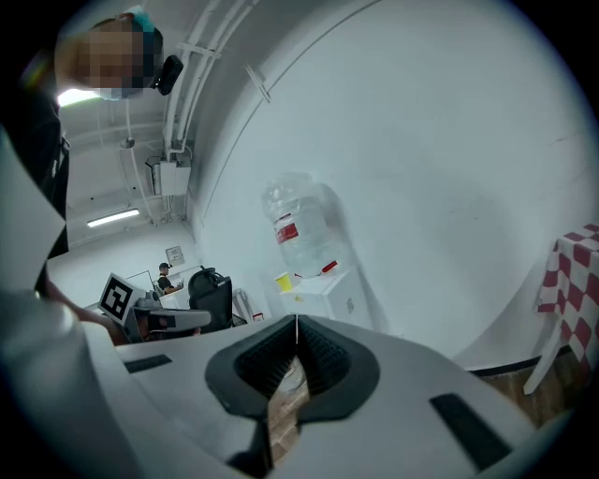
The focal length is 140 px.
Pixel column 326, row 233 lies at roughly 59.5 cm from the camera.
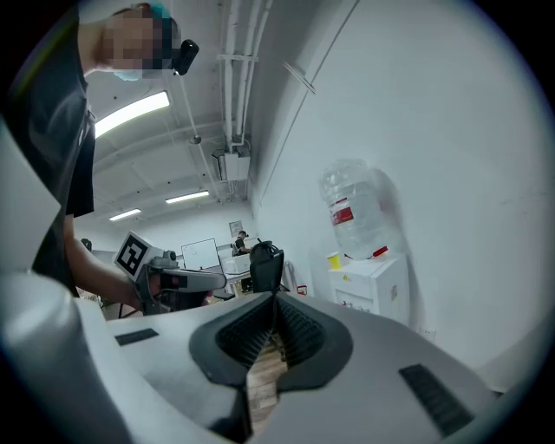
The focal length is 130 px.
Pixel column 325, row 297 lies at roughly 124.7 cm from the camera.
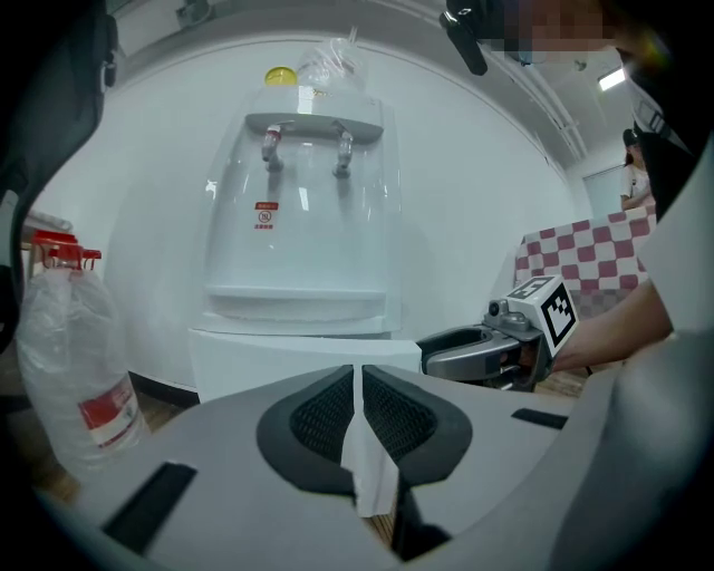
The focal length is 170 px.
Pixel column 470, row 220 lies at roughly 62.5 cm from the camera.
